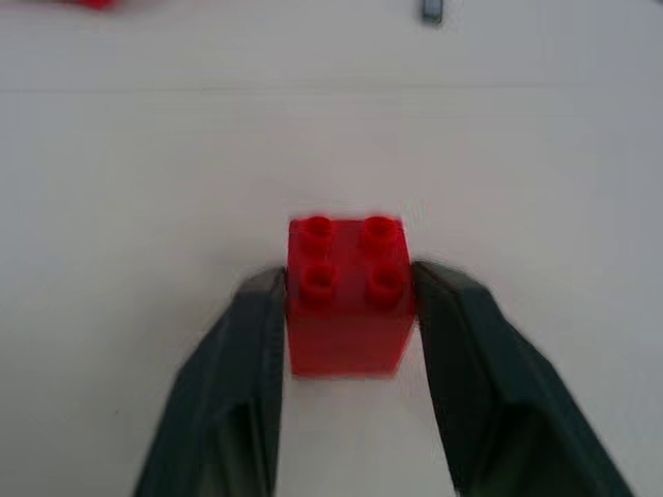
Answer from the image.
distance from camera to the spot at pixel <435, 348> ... 8.0 centimeters
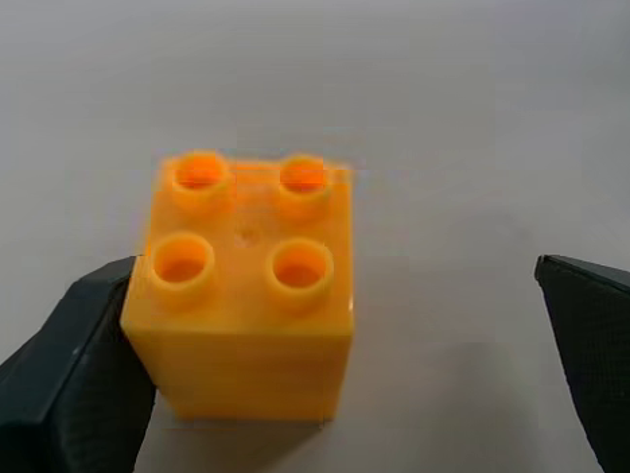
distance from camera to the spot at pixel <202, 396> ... 9.1 centimeters
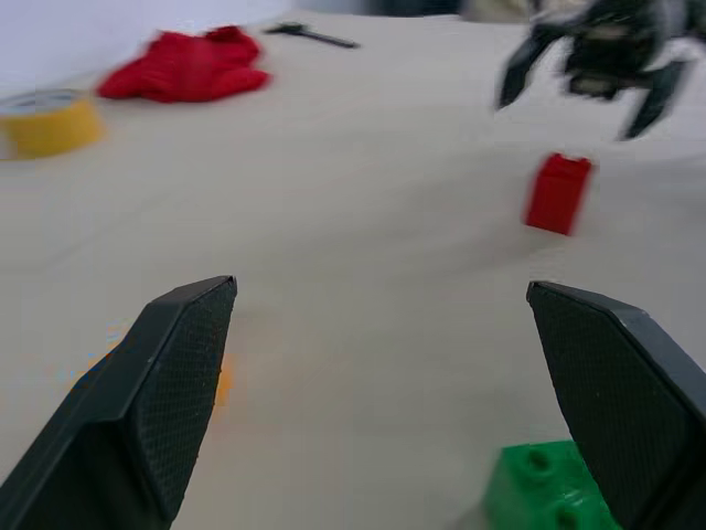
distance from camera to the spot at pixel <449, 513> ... 14.5 centimeters
